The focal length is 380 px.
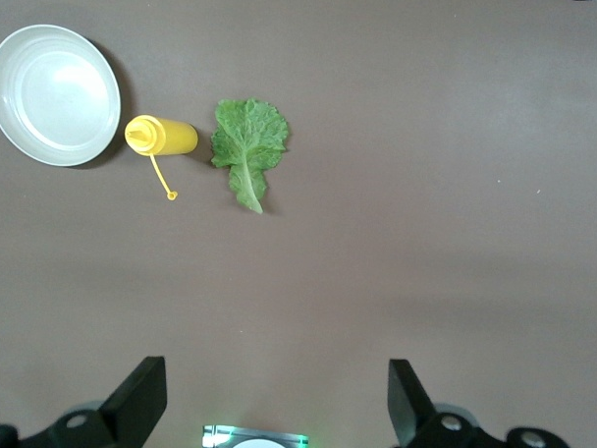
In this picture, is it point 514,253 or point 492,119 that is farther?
point 514,253

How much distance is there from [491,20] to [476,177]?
224mm

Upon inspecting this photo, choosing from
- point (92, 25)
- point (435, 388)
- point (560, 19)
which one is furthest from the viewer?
point (435, 388)

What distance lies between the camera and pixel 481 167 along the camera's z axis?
58.1 centimetres

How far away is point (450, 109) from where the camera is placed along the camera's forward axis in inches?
22.28

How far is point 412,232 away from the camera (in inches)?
23.93

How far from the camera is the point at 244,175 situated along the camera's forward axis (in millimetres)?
577

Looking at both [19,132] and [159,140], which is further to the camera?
[19,132]

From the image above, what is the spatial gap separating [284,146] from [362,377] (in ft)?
1.385

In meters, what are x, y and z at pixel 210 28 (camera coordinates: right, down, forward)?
(-0.129, -0.288, 0.562)

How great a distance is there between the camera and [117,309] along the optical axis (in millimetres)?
665

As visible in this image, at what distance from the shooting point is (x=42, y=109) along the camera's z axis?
59.4 centimetres

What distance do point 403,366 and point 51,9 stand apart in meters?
0.698

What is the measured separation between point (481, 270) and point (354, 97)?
345 mm

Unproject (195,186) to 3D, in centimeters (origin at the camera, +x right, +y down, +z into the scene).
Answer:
(-16.4, -6.1, 61.4)

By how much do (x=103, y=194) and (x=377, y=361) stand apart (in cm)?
54.1

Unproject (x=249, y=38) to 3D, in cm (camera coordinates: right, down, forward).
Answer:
(-7.1, -27.3, 56.2)

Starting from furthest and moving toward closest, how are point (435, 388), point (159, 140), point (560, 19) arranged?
1. point (435, 388)
2. point (560, 19)
3. point (159, 140)

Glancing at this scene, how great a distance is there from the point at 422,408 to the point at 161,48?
610 mm

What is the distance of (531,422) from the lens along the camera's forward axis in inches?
26.30

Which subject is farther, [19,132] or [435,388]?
[435,388]

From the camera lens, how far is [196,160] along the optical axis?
605mm

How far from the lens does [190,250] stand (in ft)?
2.084
